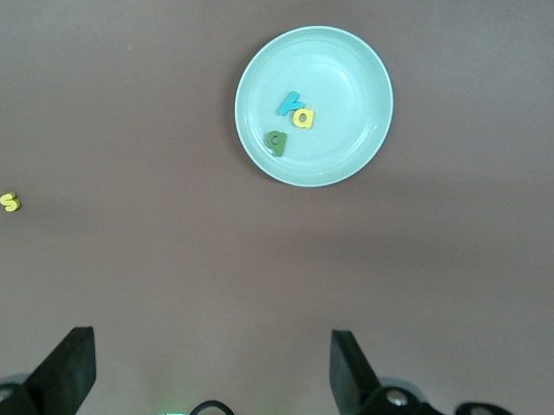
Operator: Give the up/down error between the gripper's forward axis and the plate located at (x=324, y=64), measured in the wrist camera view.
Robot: 18.1 cm up
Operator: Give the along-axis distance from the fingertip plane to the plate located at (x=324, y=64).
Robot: Approximately 36.3 cm
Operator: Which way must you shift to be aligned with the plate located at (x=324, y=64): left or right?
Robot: Right
